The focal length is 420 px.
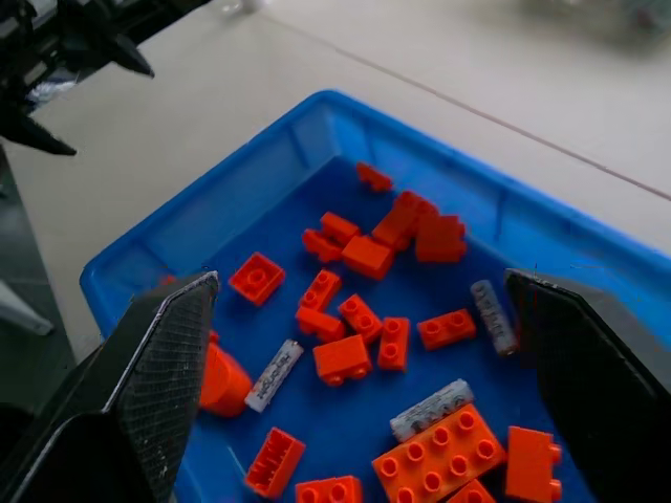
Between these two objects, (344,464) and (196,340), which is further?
(344,464)

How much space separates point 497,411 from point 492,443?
0.022m

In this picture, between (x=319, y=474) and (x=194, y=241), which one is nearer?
(x=319, y=474)

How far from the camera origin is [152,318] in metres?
0.069

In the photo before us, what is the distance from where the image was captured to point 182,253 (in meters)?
0.308

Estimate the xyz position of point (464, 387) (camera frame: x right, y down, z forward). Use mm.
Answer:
(68, 69, 210)

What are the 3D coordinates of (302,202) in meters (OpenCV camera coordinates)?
(-0.023, -0.039, 0.335)

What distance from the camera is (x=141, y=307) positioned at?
0.234 feet

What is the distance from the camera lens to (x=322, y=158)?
0.350m

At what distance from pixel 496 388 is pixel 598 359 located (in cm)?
16.2

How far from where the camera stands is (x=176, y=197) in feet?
0.959

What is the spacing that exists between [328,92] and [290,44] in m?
0.236

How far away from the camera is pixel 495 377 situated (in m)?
0.217

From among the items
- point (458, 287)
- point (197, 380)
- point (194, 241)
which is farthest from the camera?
point (194, 241)

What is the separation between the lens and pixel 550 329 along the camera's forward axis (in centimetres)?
8.1

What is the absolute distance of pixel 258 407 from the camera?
235mm

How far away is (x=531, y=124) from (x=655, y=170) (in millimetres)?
88

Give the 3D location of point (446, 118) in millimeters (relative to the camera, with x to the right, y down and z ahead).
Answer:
(95, -109, 341)

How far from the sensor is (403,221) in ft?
0.908

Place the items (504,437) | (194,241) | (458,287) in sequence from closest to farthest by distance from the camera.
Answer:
1. (504,437)
2. (458,287)
3. (194,241)

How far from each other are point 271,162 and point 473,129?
0.527 ft

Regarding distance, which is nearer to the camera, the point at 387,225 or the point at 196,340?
the point at 196,340

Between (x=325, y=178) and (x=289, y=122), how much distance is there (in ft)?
0.179
